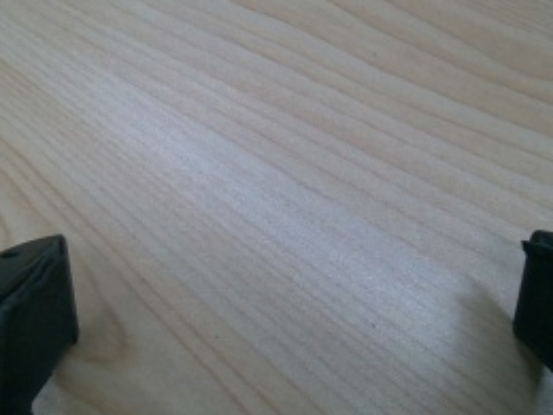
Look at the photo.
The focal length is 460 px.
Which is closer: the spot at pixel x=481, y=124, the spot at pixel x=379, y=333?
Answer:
the spot at pixel x=379, y=333
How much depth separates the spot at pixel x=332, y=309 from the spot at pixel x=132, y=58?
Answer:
roughly 31 millimetres
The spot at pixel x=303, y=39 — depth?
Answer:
roughly 135 millimetres
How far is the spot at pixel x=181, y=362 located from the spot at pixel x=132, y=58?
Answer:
roughly 85 millimetres
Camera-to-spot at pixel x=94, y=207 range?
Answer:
roughly 108 millimetres
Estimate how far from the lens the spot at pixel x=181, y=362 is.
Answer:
roughly 92 millimetres
